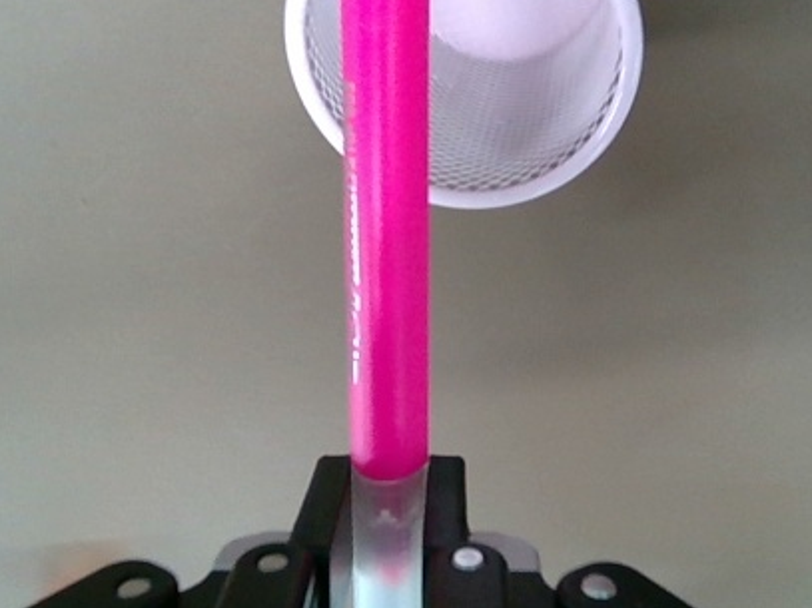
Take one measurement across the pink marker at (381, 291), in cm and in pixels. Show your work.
Real span ≈ 1.4 cm
Edge pixels: (348, 291), (427, 291)
Span in the image = 427 - 348 = 79 px
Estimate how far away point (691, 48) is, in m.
0.27
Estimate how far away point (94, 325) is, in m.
0.41
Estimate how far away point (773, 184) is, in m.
0.30
